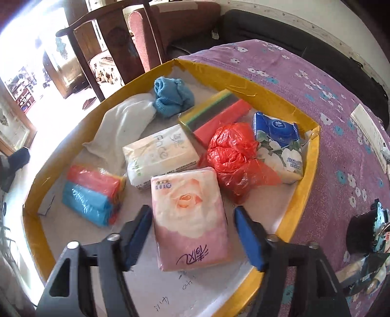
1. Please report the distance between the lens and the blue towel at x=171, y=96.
I'd estimate 153 mm.
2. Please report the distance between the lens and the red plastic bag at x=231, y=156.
I'd estimate 117 mm.
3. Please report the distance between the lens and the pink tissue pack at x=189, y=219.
I'd estimate 101 mm.
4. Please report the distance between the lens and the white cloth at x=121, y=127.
I'd estimate 146 mm.
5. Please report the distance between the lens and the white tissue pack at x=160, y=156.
I'd estimate 130 mm.
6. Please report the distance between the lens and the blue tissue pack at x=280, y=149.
I'd estimate 124 mm.
